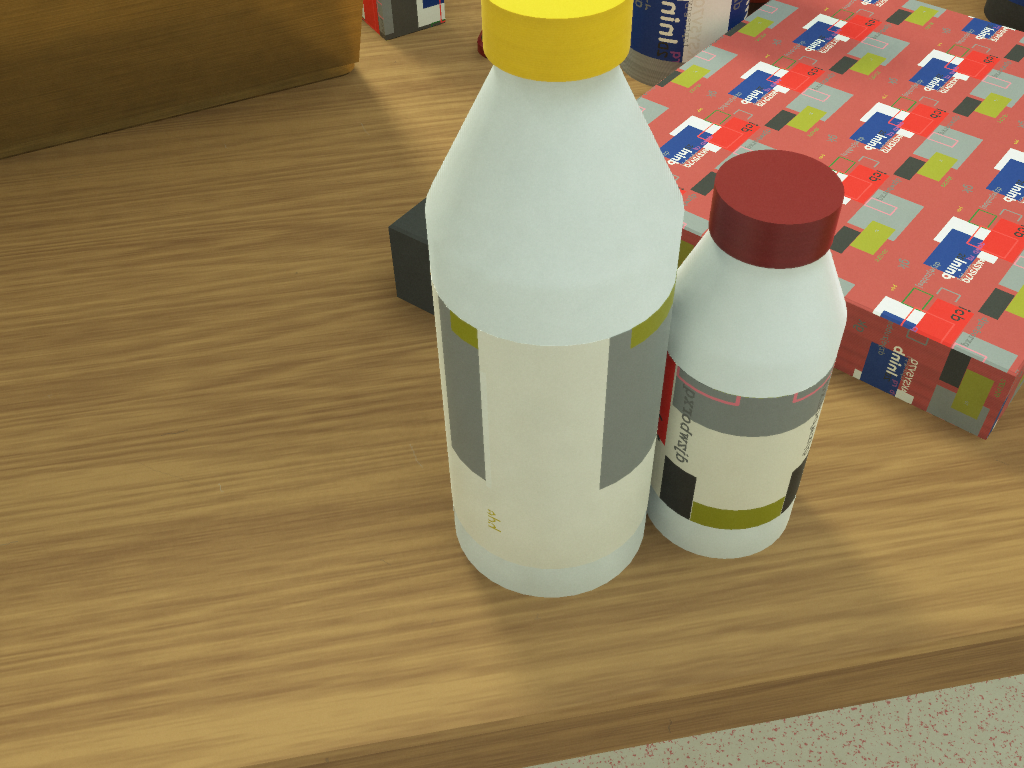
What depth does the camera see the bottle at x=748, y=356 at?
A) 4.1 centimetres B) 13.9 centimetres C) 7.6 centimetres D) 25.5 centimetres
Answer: D)
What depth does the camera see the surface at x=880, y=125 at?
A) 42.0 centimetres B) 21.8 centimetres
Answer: A)
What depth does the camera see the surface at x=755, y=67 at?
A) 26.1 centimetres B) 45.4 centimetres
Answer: B)
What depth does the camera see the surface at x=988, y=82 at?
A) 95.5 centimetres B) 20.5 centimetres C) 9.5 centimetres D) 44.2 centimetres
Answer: D)
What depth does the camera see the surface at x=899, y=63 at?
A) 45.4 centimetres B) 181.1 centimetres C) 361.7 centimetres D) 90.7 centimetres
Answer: A)
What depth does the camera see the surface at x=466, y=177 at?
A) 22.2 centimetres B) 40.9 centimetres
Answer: A)
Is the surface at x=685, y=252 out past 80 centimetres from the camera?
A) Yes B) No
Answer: B)
